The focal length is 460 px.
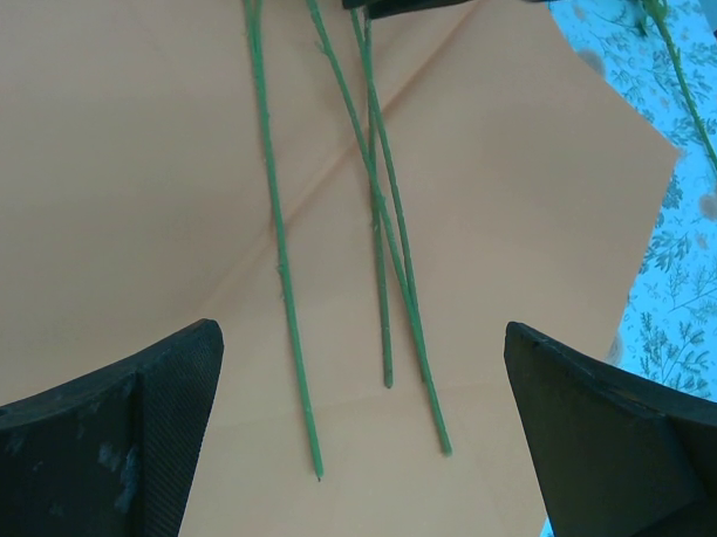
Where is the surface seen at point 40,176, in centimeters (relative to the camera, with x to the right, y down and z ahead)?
(-18.9, -5.5, 27.0)

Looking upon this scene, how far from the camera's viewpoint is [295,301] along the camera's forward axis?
304 mm

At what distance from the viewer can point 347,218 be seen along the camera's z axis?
0.335 metres

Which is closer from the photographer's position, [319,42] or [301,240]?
[301,240]

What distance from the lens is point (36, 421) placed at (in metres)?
0.068

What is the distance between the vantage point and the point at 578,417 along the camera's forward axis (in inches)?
3.77

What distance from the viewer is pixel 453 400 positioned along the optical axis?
32.6cm

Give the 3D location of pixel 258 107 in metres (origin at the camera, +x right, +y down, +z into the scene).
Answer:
(-0.073, -0.118, 0.333)

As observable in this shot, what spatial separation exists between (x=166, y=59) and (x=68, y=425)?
31.2 cm

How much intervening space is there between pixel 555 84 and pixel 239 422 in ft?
1.410

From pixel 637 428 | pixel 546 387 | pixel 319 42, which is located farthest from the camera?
pixel 319 42

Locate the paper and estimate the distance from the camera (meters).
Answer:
(129, 166), 0.290 meters

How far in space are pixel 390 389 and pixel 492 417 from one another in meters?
0.084

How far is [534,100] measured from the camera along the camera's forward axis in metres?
0.442

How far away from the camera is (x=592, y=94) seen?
47.6 centimetres

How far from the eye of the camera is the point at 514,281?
0.374m

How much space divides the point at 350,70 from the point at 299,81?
1.86 inches
